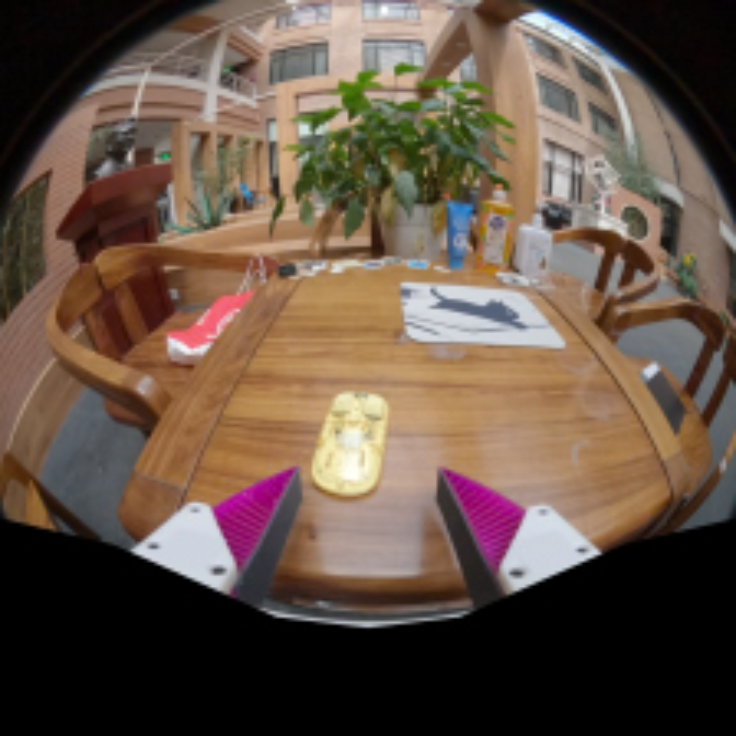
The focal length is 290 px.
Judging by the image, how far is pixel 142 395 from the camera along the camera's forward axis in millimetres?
328

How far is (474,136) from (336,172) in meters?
0.581

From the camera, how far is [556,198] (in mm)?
5206

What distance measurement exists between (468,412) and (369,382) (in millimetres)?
110

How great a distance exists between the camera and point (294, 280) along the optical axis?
565mm

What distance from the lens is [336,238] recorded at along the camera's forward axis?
67.13 inches

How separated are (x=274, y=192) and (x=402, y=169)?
604.0 cm

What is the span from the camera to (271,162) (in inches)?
225.09

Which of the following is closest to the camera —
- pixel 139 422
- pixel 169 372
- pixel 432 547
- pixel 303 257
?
pixel 432 547

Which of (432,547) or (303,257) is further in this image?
(303,257)

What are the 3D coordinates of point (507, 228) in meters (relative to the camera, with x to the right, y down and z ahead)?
(0.317, -0.316, 0.543)

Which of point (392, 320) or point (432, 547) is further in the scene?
point (392, 320)

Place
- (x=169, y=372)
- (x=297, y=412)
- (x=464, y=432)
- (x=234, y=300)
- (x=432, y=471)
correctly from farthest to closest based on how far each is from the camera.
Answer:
(x=234, y=300), (x=169, y=372), (x=297, y=412), (x=464, y=432), (x=432, y=471)

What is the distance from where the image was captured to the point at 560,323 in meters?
0.428

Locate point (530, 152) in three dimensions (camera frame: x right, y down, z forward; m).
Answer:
(0.974, -1.288, 1.121)

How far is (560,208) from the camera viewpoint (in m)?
4.738

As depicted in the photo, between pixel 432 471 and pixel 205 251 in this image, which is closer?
pixel 432 471

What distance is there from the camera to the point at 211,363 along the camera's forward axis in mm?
345

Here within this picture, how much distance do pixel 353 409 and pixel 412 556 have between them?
142 millimetres

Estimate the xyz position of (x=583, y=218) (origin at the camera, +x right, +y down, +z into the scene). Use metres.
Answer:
(4.220, -2.922, 3.799)

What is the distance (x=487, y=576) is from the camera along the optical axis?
0.218 ft

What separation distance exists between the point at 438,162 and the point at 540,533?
1.063 metres

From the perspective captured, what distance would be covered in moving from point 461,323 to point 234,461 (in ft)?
1.160
